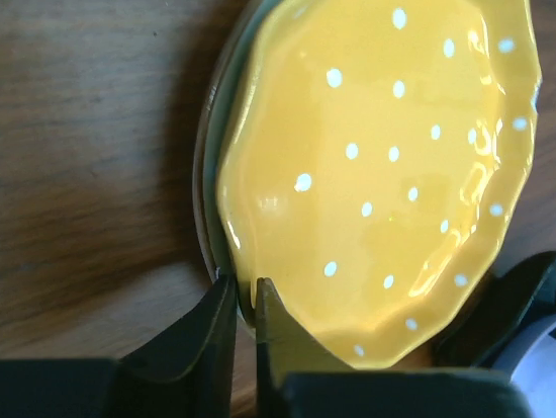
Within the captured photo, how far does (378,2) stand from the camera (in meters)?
0.176

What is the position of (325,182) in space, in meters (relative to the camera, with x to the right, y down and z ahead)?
(0.022, -0.012, 0.183)

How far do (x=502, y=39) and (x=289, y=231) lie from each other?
0.541 ft

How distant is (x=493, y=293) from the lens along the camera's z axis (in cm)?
32.7

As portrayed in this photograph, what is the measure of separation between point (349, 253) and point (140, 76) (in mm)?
126

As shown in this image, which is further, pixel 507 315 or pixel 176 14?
pixel 507 315

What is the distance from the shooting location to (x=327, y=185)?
0.606 ft

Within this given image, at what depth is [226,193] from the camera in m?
0.141

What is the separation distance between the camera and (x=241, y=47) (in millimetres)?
140

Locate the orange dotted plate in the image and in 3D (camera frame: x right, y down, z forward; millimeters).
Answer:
[383, 156], at (53, -27, 202)

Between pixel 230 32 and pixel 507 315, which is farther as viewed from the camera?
pixel 507 315

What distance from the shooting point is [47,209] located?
0.131m

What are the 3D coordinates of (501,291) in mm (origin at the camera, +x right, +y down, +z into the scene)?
(182, 68, 321)

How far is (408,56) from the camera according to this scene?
195mm

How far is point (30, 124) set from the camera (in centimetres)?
12.2

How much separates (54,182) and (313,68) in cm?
10.9

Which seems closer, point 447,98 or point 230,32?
point 230,32

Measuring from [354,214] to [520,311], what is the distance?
196 millimetres
